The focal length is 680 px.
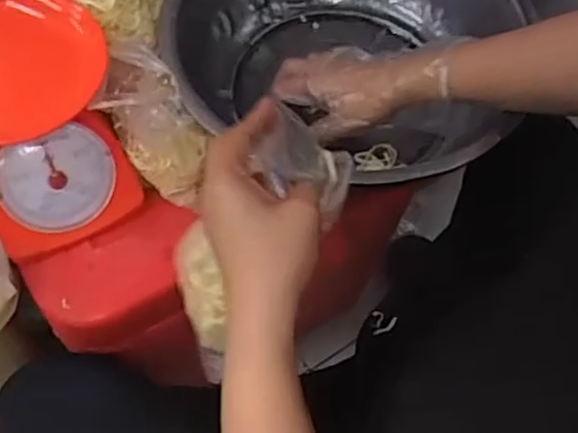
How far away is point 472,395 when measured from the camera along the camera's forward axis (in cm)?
74.7

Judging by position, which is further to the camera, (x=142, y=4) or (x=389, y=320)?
(x=389, y=320)

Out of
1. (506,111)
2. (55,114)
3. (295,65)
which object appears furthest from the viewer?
(295,65)

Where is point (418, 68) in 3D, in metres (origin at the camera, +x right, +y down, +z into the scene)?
(0.114, -0.131, 0.607)

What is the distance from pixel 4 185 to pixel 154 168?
13.4 cm

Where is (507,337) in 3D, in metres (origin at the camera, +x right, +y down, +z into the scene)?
(0.242, 0.134, 0.763)

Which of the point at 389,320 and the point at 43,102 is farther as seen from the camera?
the point at 389,320

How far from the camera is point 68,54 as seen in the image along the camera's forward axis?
0.555 metres

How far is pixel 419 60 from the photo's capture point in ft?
2.014

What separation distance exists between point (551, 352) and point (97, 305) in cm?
48.1

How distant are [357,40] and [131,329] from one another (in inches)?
16.48

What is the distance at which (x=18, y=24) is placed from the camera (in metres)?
0.570

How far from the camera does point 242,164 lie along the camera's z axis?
1.386 ft

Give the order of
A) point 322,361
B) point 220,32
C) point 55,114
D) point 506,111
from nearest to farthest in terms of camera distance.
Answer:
point 55,114 < point 506,111 < point 220,32 < point 322,361

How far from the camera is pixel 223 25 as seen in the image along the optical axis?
2.517ft

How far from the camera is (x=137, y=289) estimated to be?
0.649m

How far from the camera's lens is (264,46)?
77.1 centimetres

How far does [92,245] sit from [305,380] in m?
0.280

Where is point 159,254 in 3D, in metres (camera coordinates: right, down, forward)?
(-0.127, 0.038, 0.663)

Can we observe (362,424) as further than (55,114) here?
Yes

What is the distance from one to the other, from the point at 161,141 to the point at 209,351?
18.9 centimetres

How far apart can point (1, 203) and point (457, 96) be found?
16.43 inches

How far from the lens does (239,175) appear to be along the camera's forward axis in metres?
0.420
